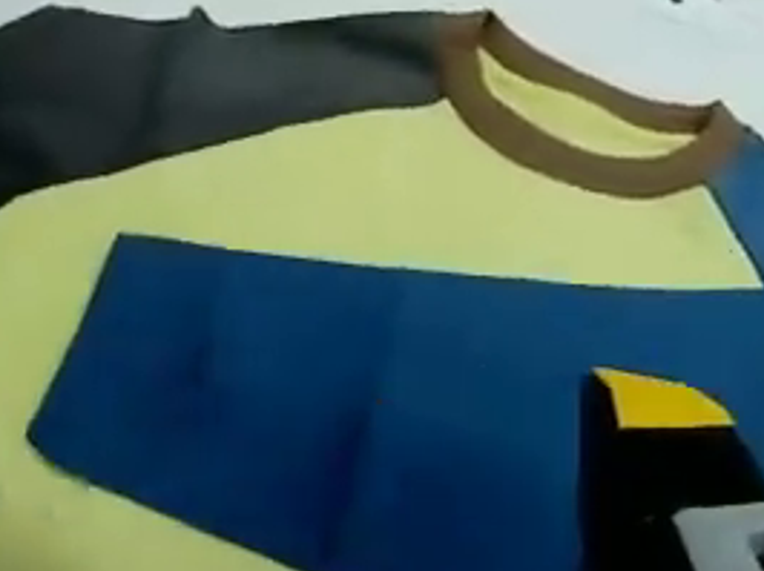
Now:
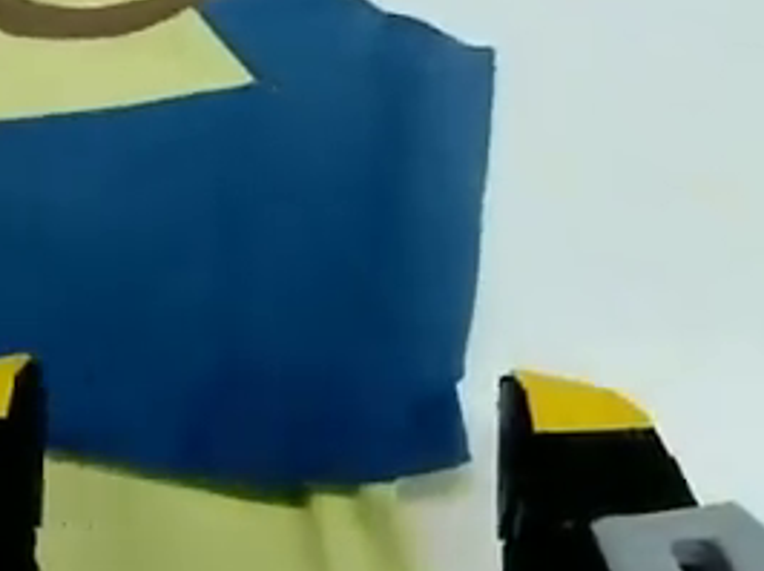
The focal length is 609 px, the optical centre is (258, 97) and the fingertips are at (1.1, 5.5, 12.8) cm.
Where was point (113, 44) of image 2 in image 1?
[628, 206]
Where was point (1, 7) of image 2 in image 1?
[485, 116]
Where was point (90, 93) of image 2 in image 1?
[616, 265]
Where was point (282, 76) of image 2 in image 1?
out of view
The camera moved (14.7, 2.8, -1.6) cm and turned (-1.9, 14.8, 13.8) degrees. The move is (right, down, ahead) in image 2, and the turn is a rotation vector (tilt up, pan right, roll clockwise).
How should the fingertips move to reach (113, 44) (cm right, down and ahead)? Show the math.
Match in image 1: (628, 206)
Lens distortion: too large to triangulate
Depth by eye ≈ 23.8 cm
Right of the camera = (x - centre x) × depth / focal length = (113 - 258) × 23.8 / 609 = -5.7 cm
Down from the camera = (y - centre y) × depth / focal length = (44 - 97) × 23.8 / 609 = -2.1 cm
From the fingertips = (right, down, depth) - fingertips = (-5.7, -2.1, 23.8) - (1.1, 5.5, 12.8) = (-6.8, -7.6, 11.0) cm
Would closing now pinch that exact spot? no
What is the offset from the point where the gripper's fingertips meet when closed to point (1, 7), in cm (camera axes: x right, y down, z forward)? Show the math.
Match in image 1: (485, 116)
Lens distortion: too large to triangulate
Depth by eye ≈ 26.8 cm
Right of the camera ≈ -12.2 cm
Down from the camera ≈ -4.3 cm
From the fingertips = (right, down, depth) - fingertips = (-12.2, -4.3, 26.8) - (1.1, 5.5, 12.8) = (-13.3, -9.8, 14.0) cm
Would closing now pinch that exact spot? no
